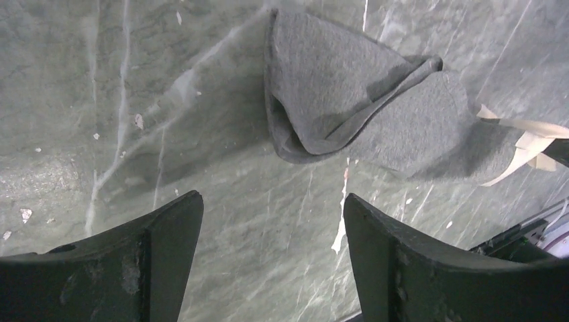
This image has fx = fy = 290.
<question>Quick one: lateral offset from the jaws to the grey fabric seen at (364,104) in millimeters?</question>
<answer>60 right</answer>
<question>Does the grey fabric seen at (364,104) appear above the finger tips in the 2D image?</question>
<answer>yep</answer>
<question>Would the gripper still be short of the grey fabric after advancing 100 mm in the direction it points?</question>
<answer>nope</answer>
